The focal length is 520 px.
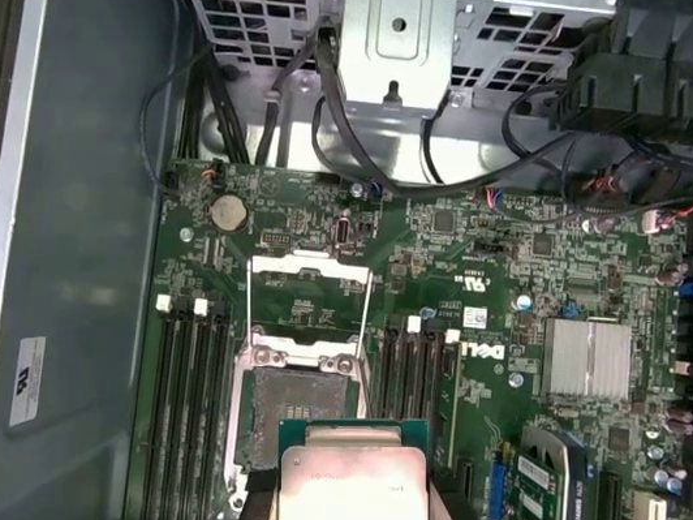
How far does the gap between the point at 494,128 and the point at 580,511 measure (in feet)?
0.71

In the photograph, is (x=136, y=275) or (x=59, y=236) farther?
(x=136, y=275)

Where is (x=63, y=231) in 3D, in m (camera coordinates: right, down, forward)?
(-0.106, -0.011, 0.188)

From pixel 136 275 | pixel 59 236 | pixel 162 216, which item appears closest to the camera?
pixel 59 236

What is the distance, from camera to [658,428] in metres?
0.29

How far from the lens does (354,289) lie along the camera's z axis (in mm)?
295

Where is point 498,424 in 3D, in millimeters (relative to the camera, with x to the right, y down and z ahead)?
(85, 92, 290)

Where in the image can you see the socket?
(297,412)

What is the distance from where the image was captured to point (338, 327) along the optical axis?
0.29 metres

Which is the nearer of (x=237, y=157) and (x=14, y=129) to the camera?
(x=14, y=129)

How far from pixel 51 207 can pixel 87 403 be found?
0.313ft

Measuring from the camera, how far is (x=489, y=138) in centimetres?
32.3

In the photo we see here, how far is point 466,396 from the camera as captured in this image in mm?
291

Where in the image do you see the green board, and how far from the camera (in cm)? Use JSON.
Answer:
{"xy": [469, 256], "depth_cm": 30.0}

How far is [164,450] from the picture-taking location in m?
0.28

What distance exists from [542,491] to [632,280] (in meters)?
0.14

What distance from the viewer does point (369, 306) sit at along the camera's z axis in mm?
294

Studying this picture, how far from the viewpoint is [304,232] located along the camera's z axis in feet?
0.97

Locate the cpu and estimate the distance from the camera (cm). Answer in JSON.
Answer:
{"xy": [352, 502], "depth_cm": 14.5}
